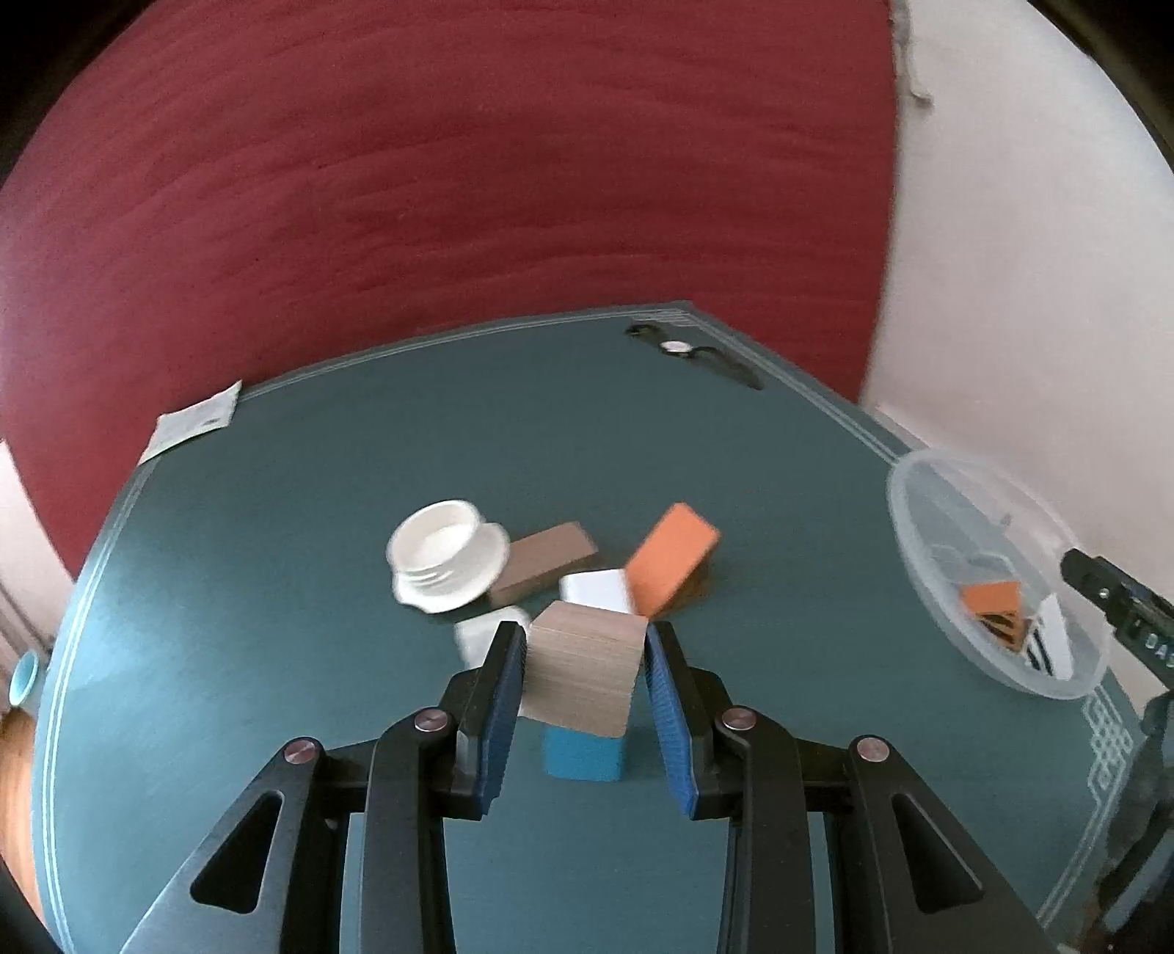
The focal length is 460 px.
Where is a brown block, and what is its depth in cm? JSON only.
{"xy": [540, 558], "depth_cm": 22.9}
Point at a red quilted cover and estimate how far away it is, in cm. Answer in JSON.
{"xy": [307, 216], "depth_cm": 36.2}
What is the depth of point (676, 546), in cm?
21.3
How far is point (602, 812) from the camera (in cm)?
14.8
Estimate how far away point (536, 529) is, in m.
0.27
